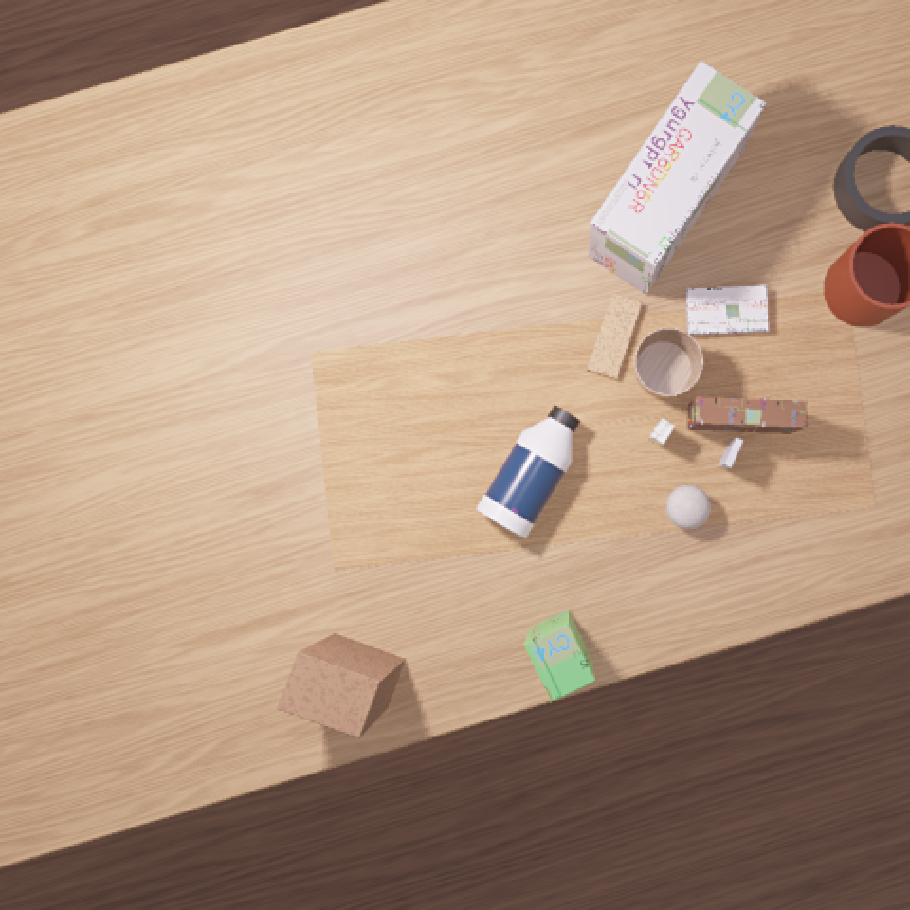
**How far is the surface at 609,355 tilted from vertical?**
90°

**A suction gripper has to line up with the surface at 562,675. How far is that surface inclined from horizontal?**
0°

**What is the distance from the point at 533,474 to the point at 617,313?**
18.3 centimetres

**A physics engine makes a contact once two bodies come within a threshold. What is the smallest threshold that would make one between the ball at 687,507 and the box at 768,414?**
5.5 centimetres

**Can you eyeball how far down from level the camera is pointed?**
84°

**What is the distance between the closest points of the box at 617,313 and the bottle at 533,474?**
4.8 centimetres

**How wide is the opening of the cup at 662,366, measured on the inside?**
6.2 centimetres

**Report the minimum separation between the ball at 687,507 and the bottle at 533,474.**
9.9 centimetres

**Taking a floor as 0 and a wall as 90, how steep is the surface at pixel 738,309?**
0°

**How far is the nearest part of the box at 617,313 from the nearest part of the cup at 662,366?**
1.2 centimetres

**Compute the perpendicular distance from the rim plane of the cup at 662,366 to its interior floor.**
5.9 centimetres

